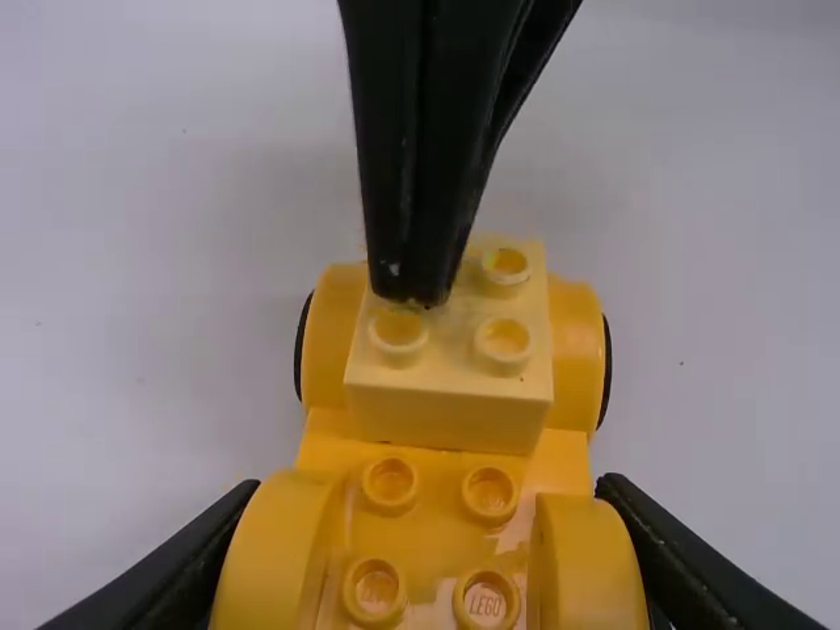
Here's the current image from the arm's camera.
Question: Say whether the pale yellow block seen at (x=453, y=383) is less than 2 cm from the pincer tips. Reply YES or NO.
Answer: NO

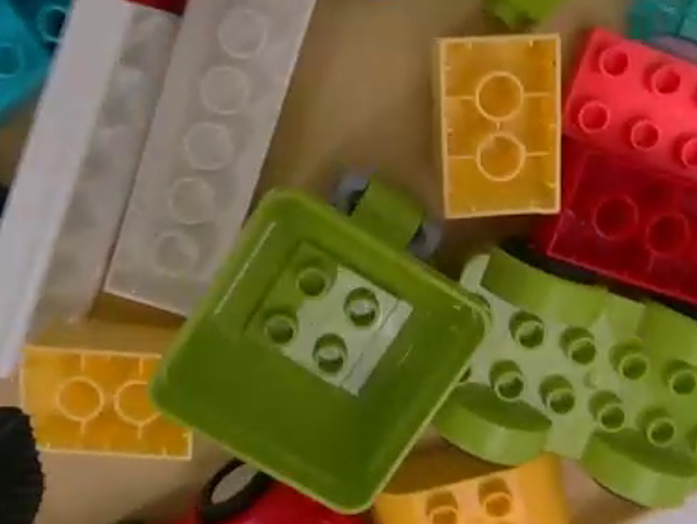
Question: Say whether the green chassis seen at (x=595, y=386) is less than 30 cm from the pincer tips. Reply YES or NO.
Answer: YES

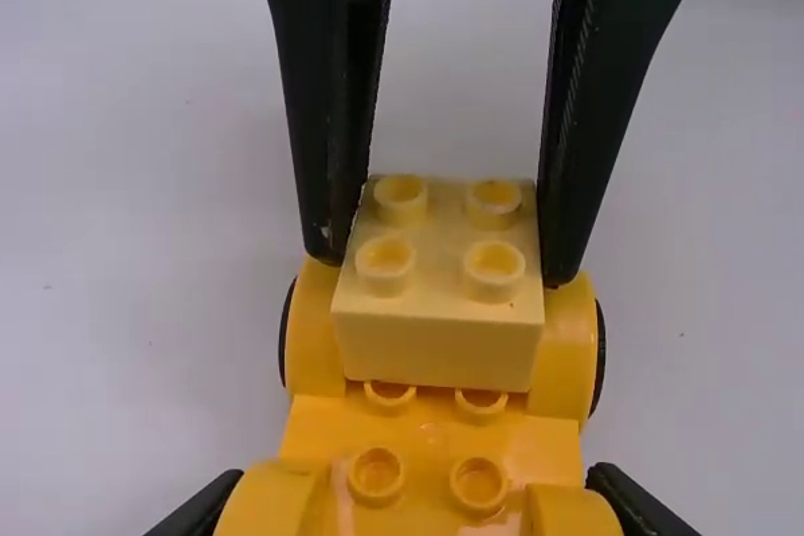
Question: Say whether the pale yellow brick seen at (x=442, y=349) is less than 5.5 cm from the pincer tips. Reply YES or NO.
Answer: YES

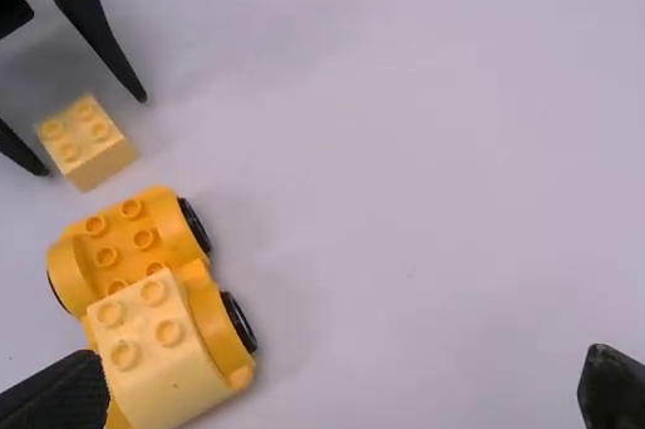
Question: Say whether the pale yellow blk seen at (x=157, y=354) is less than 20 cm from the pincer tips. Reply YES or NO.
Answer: YES

